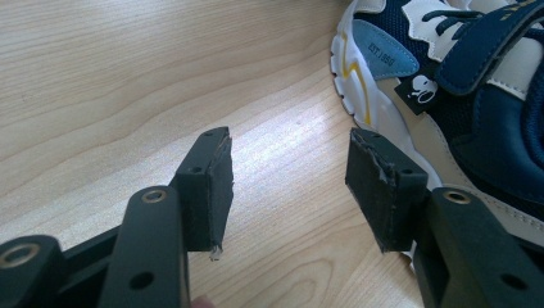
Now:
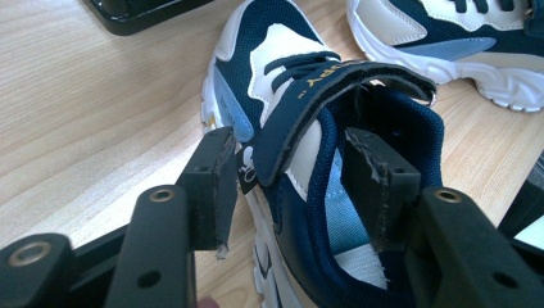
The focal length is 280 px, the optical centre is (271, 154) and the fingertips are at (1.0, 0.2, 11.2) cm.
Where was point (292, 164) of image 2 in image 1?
[495, 74]
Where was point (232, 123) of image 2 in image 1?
[391, 61]
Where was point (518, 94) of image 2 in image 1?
out of view
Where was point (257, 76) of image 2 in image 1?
[415, 23]
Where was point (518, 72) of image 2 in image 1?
out of view
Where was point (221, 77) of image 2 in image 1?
[371, 26]
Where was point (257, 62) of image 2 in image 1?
[411, 13]
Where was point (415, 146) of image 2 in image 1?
out of view
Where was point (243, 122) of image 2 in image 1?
[407, 58]
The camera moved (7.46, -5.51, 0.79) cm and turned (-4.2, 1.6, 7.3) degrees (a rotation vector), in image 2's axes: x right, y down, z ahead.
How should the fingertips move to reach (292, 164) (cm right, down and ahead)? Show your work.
Match in image 1: (495, 74)
Lens distortion: small
Without the rotation = (495, 74) rotated by (4.2, -1.6, -7.3) degrees = (475, 25)
Disparity in x = 475 - 292 = 183 px
Pixels from centre = 475 - 271 = 204 px
Depth = (focal length · move right - pixels from centre · move ahead) / disparity = (280 · 7.46 - 204 · 0.79) / 183 = (2088.8 - 161.16) / 183 = 1927.64 / 183 = 10.5 cm
Right of the camera = (x - centre x) · depth / focal length = (292 - 271) · 10.5 / 280 = 0.8 cm
Down from the camera = (y - centre y) · depth / focal length = (164 - 154) · 10.5 / 280 = 0.4 cm
From the fingertips = (right, down, depth) - fingertips = (0.8, 0.4, 10.5) - (1.0, 0.2, 11.2) = (-0.2, 0.2, -0.7) cm
Between the fingers? yes
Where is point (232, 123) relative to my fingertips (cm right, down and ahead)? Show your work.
Match in image 1: (391, 61)
Lens distortion: small
Without the rotation = (391, 61) rotated by (4.2, -1.6, -7.3) degrees = (371, 24)
Disparity in x = 371 - 232 = 139 px
Pixels from centre = 371 - 271 = 100 px
Depth = (focal length · move right - pixels from centre · move ahead) / disparity = (280 · 7.46 - 100 · 0.79) / 139 = (2088.8 - 79) / 139 = 2009.8 / 139 = 14.5 cm
Right of the camera = (x - centre x) · depth / focal length = (232 - 271) · 14.5 / 280 = -2.0 cm
Down from the camera = (y - centre y) · depth / focal length = (123 - 154) · 14.5 / 280 = -1.6 cm
From the fingertips = (right, down, depth) - fingertips = (-2.0, -1.6, 14.5) - (1.0, 0.2, 11.2) = (-3.0, -1.8, 3.3) cm
Between the fingers? no
